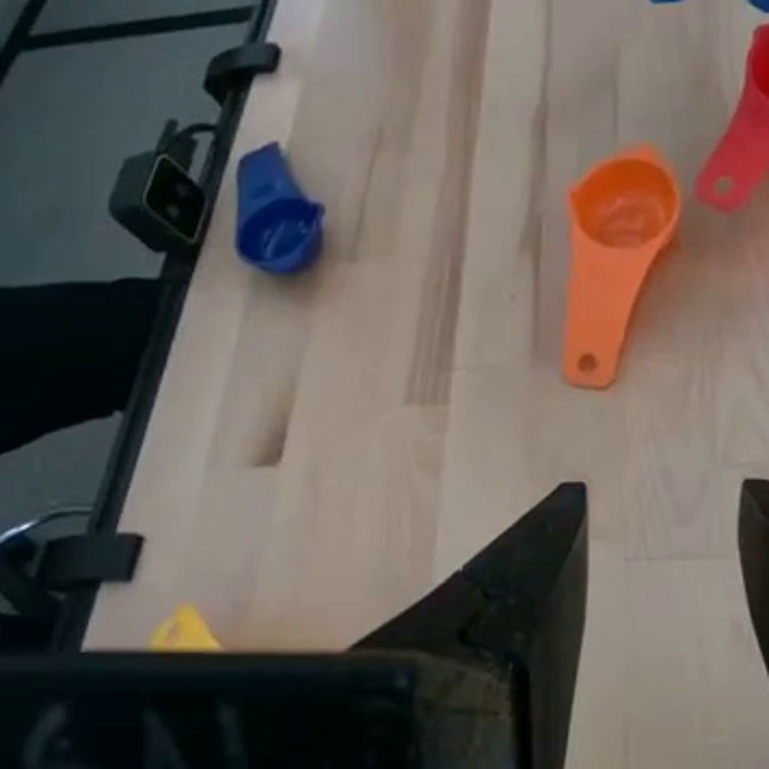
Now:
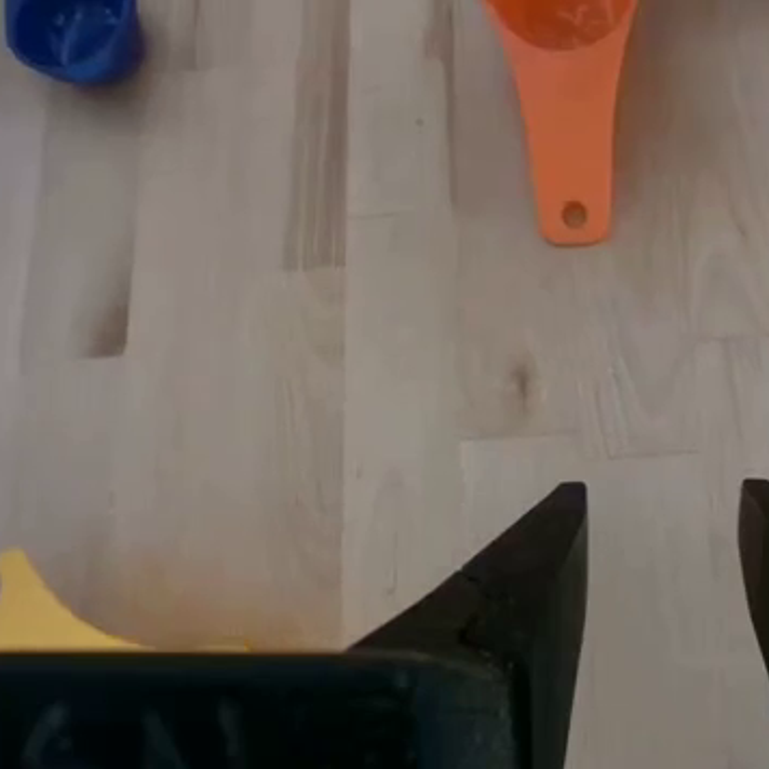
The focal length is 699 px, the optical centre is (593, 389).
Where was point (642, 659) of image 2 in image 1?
[669, 735]
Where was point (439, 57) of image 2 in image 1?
[531, 253]
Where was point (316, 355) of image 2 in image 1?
[422, 470]
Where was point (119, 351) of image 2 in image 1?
[276, 462]
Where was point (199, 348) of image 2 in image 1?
[335, 463]
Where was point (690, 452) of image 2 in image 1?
[714, 557]
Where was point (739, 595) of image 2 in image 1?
[754, 682]
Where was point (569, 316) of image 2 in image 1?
[619, 445]
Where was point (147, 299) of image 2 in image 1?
[302, 425]
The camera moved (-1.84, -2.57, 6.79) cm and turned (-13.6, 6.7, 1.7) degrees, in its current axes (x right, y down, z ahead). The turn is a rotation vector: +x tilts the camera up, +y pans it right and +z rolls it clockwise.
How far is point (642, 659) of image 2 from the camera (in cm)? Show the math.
Same point in image 1: (669, 735)
Lens distortion: small
Without the rotation = (669, 735) rotated by (13.6, -6.7, -1.7) degrees = (591, 544)
Disparity in y = 544 - 659 = -115 px
Pixels from centre = 544 - 389 = 155 px
Depth = (focal length * move down - pixels from centre * move ahead) / disparity = (699 * (-2.57) - 155 * 6.79) / (-115) = (-1796.43 - 1052.45) / (-115) = -2848.88 / (-115) = 24.8 cm
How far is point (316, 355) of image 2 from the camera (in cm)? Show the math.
Same point in image 1: (422, 470)
Lens distortion: small
Without the rotation = (422, 470) rotated by (13.6, -6.7, -1.7) degrees = (332, 310)
Disparity in y = 310 - 355 = -45 px
Pixels from centre = 310 - 389 = -79 px
Depth = (focal length * move down - pixels from centre * move ahead) / disparity = (699 * (-2.57) - (-79) * 6.79) / (-45) = (-1796.43 - (-536.41)) / (-45) = -1260.02 / (-45) = 28.0 cm
